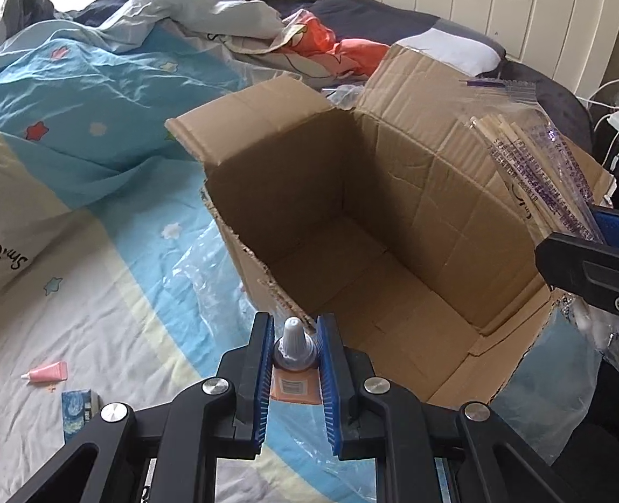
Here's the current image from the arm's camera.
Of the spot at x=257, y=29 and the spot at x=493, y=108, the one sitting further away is the spot at x=257, y=29.
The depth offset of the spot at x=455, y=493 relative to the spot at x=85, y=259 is -325 mm.
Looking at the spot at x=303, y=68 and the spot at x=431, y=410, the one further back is the spot at x=303, y=68.
